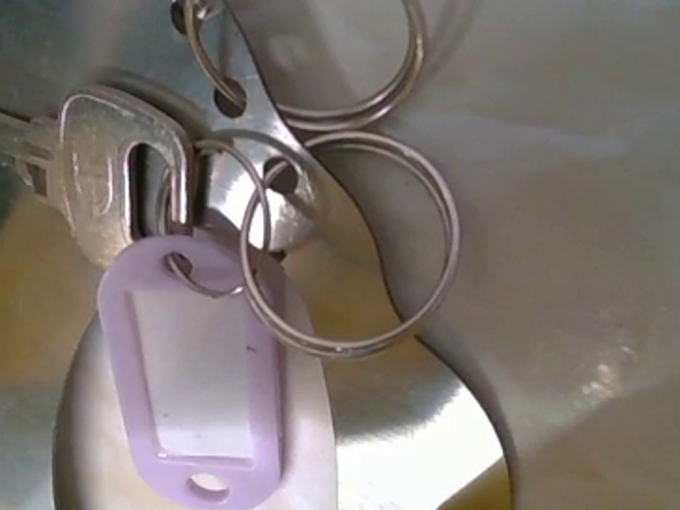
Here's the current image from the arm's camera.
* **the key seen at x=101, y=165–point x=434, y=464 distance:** 6 centimeters.
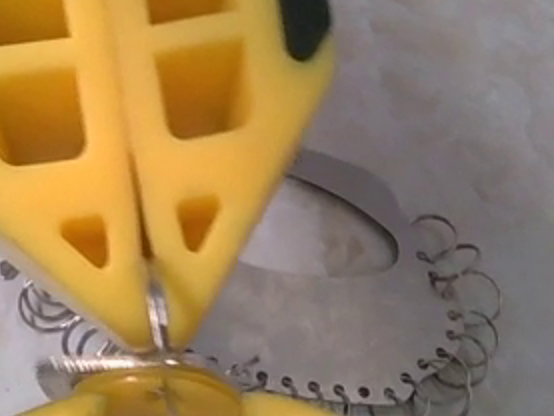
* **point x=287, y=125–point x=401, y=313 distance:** 25 centimeters.
